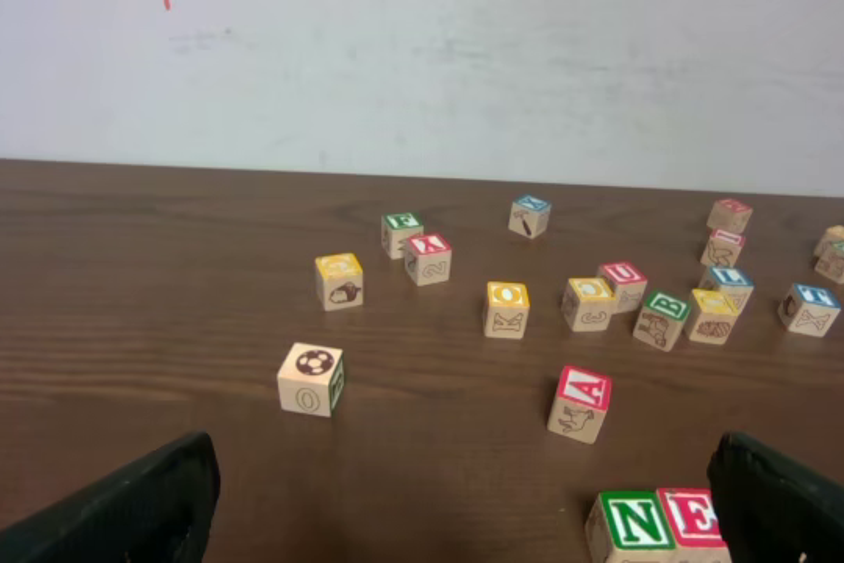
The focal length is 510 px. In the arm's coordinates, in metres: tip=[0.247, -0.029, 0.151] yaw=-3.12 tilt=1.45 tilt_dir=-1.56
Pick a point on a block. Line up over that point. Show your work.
Block: pixel (311, 372)
Going straight down, the gripper lands: below the picture
Offset right in the picture ≈ -0.069 m
Offset up in the picture ≈ 0.152 m
Picture right, in the arm's axes = (cos(yaw), sin(yaw)) = (cos(-3.12), sin(-3.12)) = (-1.000, -0.022)
Picture up, in the arm's axes = (-sin(yaw), cos(yaw)) = (0.022, -1.000)
Move = offset right · picture right + offset up · picture up = -0.069 · (-1.000, -0.022) + 0.152 · (0.022, -1.000) = (0.072, -0.150) m
Target = tip + move = (0.247, -0.029) + (0.072, -0.150) = (0.319, -0.179) m
Length of the move = √(0.072² + (-0.150)²) = 0.166 m
Lined up to begin with (within 0.02 m)? 0.166 ≥ 0.02, so no
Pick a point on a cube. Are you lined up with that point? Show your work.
Cube: pixel (339, 271)
Going straight down, the gripper lands: below the picture
Offset right in the picture ≈ -0.074 m
Offset up in the picture ≈ 0.256 m
Picture right, in the arm's axes = (cos(yaw), sin(yaw)) = (cos(-3.12), sin(-3.12)) = (-1.000, -0.022)
Picture up, in the arm's axes = (-sin(yaw), cos(yaw)) = (0.022, -1.000)
Move = offset right · picture right + offset up · picture up = -0.074 · (-1.000, -0.022) + 0.256 · (0.022, -1.000) = (0.080, -0.254) m
Target = tip + move = (0.247, -0.029) + (0.080, -0.254) = (0.327, -0.283) m
Length of the move = √(0.080² + (-0.254)²) = 0.266 m
Lined up (within 0.02 m)? 0.266 ≥ 0.02, so no
